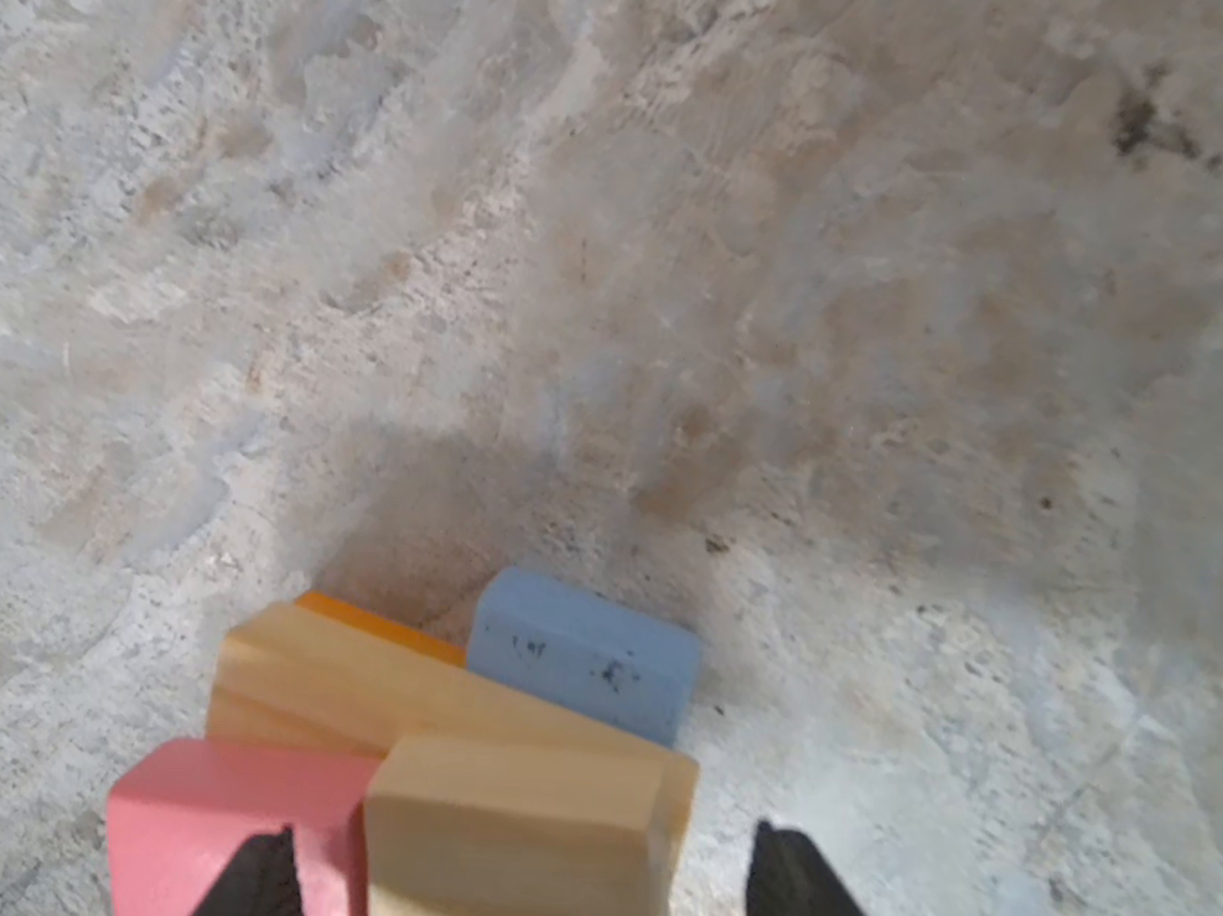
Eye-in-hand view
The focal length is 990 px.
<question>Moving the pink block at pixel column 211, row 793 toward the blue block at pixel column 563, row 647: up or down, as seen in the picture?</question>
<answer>Up.</answer>
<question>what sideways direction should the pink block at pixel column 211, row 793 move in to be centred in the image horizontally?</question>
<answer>Right.</answer>
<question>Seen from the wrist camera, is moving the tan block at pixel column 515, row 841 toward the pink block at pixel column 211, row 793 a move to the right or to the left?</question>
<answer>Left.</answer>
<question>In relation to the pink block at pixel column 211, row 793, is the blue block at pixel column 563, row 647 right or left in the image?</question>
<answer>Right.</answer>
